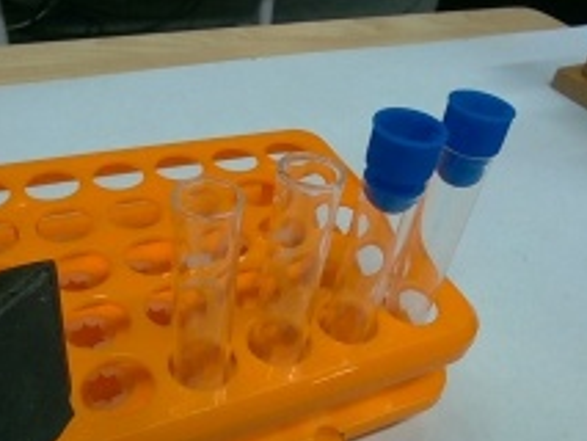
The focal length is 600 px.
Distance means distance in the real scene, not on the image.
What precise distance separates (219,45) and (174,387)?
0.376 metres

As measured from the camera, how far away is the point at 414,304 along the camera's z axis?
177 mm

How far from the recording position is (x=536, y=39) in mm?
535

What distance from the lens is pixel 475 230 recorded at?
30.3cm

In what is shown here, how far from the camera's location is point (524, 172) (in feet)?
1.167

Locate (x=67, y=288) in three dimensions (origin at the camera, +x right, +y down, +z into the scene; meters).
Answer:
(-0.067, 0.020, 0.179)

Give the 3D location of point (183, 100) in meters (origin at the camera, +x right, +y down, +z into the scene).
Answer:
(-0.066, -0.071, 0.364)

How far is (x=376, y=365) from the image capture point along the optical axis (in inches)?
6.64

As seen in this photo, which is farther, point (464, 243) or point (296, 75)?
point (296, 75)

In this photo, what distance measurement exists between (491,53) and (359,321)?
1.298 feet

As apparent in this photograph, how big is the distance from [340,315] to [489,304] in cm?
12.0

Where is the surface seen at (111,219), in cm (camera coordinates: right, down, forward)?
(-6.0, 0.0, 20.1)

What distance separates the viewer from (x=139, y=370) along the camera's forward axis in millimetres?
154

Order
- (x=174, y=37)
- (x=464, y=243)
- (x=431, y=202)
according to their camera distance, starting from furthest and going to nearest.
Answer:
1. (x=174, y=37)
2. (x=464, y=243)
3. (x=431, y=202)

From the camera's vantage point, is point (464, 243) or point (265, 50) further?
point (265, 50)

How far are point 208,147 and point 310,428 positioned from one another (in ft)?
0.387

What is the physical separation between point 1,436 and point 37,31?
6.397 ft

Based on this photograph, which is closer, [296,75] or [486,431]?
[486,431]

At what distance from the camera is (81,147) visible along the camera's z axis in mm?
312

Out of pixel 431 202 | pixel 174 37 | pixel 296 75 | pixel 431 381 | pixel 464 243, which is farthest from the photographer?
pixel 174 37

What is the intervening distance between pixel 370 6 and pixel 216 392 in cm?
245.0

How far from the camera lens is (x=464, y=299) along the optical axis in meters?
0.190

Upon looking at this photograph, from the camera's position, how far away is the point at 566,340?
25.1 centimetres
